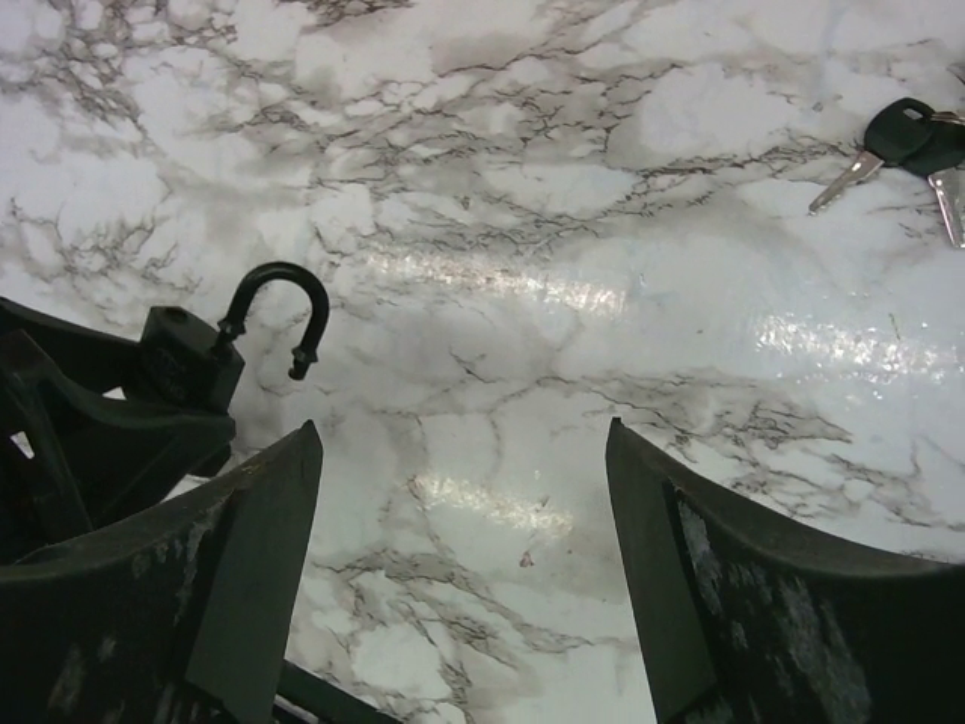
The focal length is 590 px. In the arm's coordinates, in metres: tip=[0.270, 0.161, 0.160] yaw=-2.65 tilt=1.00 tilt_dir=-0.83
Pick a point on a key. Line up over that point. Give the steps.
Key: pixel (899, 131)
Where the gripper would land: (583, 427)
Gap right in the picture ≈ 0.134 m
Gap up in the picture ≈ 0.117 m
Picture right, in the arm's axes = (cos(yaw), sin(yaw)) = (cos(-2.65), sin(-2.65)) = (-0.882, -0.472)
Picture up, in the arm's axes = (-sin(yaw), cos(yaw)) = (0.472, -0.882)
Move = gap right × picture right + gap up × picture up = 0.134 × (-0.882, -0.472) + 0.117 × (0.472, -0.882) = (-0.063, -0.166) m
New position = tip + move = (0.270, 0.161) + (-0.063, -0.166) = (0.207, -0.005) m
Distance to move = √((-0.063)² + (-0.166)²) = 0.178 m
Lined up before the move (within 0.02 m)? 0.178 ≥ 0.02, so no
